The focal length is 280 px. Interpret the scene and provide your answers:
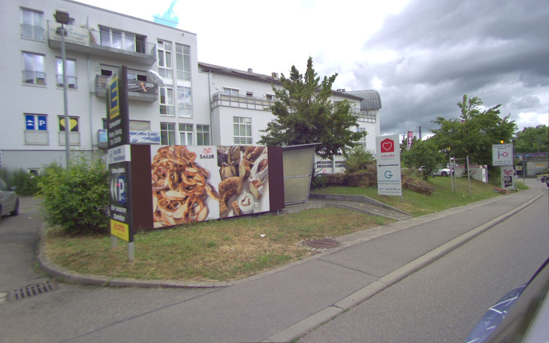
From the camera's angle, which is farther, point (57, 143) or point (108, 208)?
point (57, 143)

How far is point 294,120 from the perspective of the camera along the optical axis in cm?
1340

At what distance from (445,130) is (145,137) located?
95.5ft

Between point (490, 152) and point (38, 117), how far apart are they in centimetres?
3805

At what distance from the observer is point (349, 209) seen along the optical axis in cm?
987

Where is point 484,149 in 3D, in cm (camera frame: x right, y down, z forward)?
(1970, -168, 2619)

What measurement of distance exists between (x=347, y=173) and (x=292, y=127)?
408cm

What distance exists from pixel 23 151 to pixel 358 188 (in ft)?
78.8

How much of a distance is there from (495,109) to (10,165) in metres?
42.6

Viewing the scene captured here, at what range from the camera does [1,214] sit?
9067mm

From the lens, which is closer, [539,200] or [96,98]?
[539,200]

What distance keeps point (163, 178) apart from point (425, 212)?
8.74 m

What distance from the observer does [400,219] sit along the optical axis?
8662mm

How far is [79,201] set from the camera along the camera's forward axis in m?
6.52

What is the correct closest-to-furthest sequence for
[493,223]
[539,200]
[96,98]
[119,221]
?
[119,221] → [493,223] → [539,200] → [96,98]

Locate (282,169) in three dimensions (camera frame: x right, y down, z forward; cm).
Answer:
(43, 4, 1062)

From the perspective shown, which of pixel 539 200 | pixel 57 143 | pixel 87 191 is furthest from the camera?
pixel 57 143

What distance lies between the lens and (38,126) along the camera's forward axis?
21829mm

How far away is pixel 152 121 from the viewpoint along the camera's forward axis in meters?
26.7

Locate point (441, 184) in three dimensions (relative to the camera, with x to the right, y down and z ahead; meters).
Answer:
(10.90, 0.98, 18.17)

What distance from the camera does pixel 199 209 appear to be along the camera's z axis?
7.96 metres

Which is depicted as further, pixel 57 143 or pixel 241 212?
pixel 57 143

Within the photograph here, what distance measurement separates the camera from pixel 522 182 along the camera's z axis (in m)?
34.8
